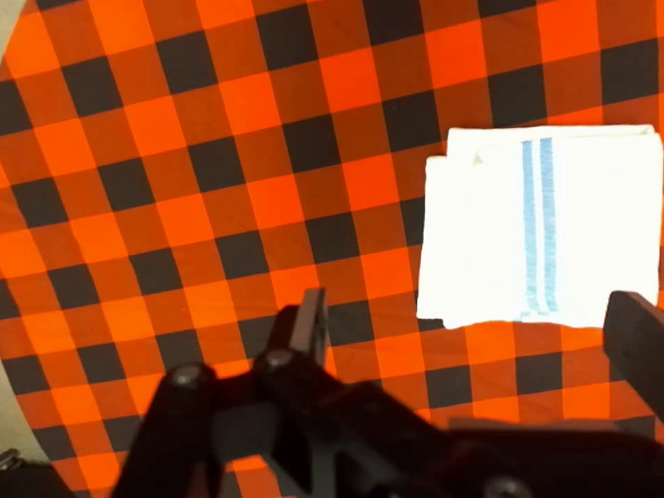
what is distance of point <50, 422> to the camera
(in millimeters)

Approximately 538 millimeters.

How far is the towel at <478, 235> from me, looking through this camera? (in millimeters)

That's 397 millimeters.

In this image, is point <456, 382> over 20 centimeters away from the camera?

yes

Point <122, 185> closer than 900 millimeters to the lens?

yes

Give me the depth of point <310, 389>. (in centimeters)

It's roughly 10.6 centimeters from the lens.

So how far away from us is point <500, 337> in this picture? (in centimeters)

Estimated at 43.3 centimeters.

